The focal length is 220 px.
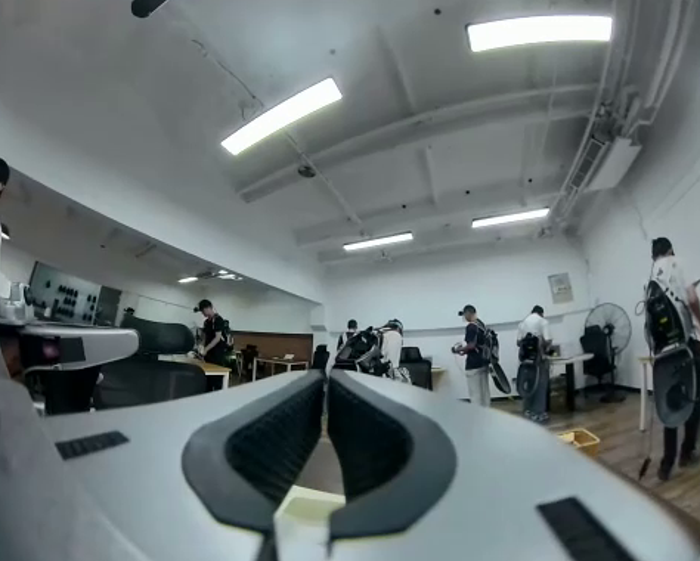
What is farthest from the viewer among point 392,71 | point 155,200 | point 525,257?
point 525,257

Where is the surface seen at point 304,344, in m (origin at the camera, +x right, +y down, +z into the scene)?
(-1.122, 1.648, 5.507)

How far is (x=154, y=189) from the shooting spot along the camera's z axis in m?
1.96

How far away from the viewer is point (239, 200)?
10.687ft

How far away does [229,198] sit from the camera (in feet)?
10.02

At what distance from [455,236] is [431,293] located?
122.0cm

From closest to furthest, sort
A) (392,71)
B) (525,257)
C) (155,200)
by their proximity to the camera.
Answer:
(392,71) → (155,200) → (525,257)

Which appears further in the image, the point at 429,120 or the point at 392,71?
the point at 429,120

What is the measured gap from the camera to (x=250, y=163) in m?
2.77

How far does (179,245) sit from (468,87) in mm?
3858

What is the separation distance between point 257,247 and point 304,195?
121.3 cm

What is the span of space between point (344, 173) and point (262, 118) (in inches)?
68.04

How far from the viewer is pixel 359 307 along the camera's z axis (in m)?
5.16

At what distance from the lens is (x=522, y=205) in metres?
3.02

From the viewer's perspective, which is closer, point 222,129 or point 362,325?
point 222,129

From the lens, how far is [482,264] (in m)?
4.20

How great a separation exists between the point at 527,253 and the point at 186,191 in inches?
233.35

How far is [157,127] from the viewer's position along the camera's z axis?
185.3 centimetres

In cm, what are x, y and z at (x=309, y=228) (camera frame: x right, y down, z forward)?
(-84.2, -109.7, 450.8)

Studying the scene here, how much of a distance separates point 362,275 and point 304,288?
140.2 centimetres

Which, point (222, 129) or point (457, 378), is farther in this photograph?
point (457, 378)

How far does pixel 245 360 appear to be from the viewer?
5.45 m

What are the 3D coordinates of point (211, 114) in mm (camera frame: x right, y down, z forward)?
(-1617, -1984, 1935)
